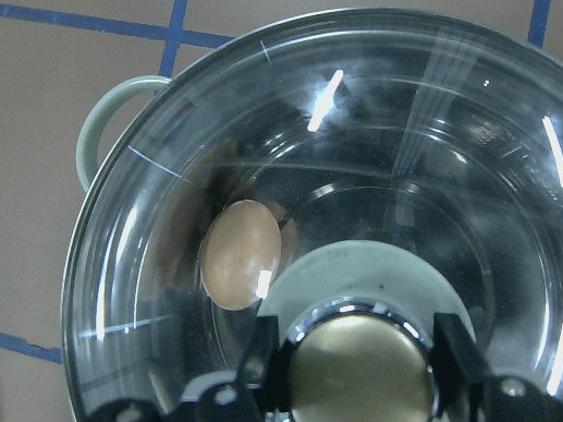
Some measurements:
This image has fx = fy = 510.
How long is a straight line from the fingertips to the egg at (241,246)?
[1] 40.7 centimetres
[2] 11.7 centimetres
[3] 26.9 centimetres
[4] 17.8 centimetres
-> [2] 11.7 centimetres
